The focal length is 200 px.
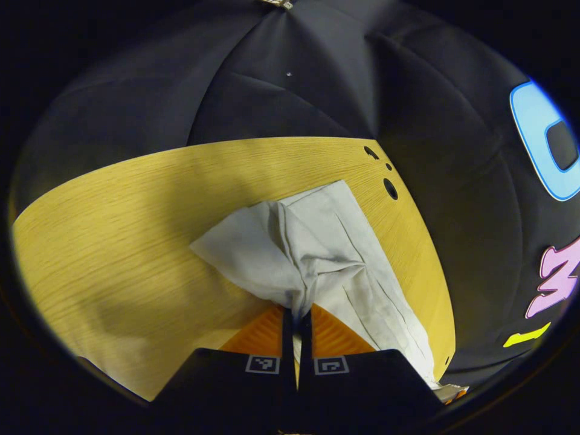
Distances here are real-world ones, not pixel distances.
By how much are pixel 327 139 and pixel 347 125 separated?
0.20 metres

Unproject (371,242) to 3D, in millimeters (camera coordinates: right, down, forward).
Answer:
(100, 35, 220)

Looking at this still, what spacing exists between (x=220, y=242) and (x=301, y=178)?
0.12m

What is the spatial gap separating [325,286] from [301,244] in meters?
0.04

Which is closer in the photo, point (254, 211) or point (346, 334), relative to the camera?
point (346, 334)

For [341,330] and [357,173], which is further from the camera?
[357,173]

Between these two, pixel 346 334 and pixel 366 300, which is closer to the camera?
pixel 346 334

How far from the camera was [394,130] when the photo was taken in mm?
348

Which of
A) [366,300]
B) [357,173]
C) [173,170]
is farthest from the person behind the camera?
[357,173]

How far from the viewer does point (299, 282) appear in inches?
4.89

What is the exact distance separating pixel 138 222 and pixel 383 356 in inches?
5.89

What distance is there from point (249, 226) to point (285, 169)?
0.09 metres

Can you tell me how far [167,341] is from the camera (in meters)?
0.07

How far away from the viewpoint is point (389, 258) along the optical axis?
0.24 metres

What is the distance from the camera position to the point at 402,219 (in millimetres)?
315

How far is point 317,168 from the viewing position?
21.6 cm

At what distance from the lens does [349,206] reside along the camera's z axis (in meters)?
0.22

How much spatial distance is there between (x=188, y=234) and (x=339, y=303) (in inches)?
5.41

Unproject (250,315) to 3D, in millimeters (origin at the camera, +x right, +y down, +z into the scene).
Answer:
(-27, 72, 110)

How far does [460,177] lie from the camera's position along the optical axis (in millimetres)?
275

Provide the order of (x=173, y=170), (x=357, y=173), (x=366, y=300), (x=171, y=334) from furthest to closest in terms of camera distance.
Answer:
(x=357, y=173), (x=366, y=300), (x=173, y=170), (x=171, y=334)

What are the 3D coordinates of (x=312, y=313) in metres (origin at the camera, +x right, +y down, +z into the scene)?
(0.014, 0.070, 0.110)

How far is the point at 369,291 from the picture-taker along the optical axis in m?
0.17
